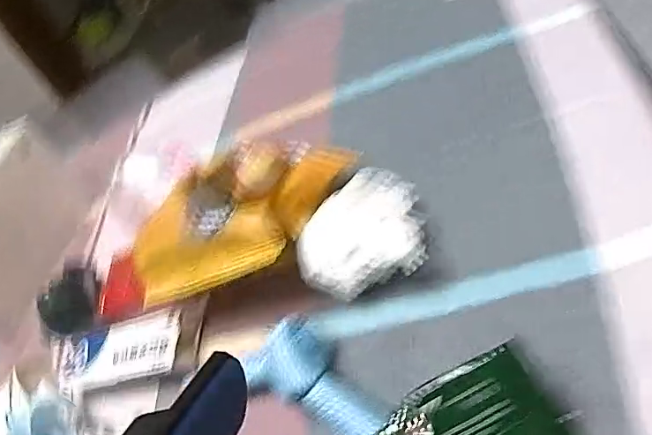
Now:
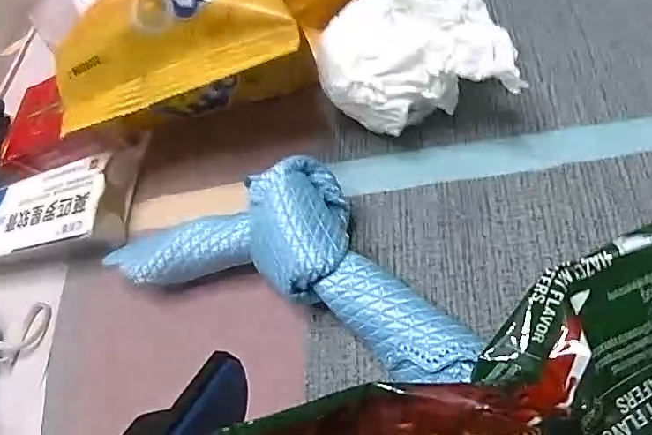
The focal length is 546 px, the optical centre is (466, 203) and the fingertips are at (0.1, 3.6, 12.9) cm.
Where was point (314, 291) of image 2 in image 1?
[303, 401]
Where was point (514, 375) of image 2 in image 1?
out of view
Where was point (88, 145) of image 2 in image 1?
[164, 307]
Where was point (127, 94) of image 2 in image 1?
[183, 283]
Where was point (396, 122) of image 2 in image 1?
[350, 291]
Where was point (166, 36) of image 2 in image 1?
[200, 249]
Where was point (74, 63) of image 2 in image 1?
[146, 260]
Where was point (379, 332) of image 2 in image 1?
[339, 422]
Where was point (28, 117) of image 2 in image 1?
[117, 285]
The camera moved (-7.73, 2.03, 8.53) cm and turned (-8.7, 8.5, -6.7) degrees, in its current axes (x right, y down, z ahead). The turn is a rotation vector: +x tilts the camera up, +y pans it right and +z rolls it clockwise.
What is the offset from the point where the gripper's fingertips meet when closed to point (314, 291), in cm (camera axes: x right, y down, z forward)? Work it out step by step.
Match in image 1: (303, 401)
Lens distortion: too large to triangulate
Depth ≈ 14.8 cm
Right of the camera ≈ -4.3 cm
Down from the camera ≈ 2.5 cm
Offset = (right, down, depth) - fingertips = (-4.3, 2.5, 14.8) - (0.1, 3.6, 12.9) = (-4.4, -1.1, 1.9) cm
If I closed now, would that point be between the fingertips? no
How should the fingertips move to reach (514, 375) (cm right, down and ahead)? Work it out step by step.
Match in image 1: out of view, so can't triangulate
Depth ≈ 10.7 cm
Right of the camera = (x - centre x) × depth / focal length = (514 - 466) × 10.7 / 546 = 0.9 cm
Down from the camera = (y - centre y) × depth / focal length = (375 - 203) × 10.7 / 546 = 3.4 cm
Offset = (right, down, depth) - fingertips = (0.9, 3.4, 10.7) - (0.1, 3.6, 12.9) = (0.8, -0.2, -2.2) cm
If I closed now, would that point be between the fingertips? yes
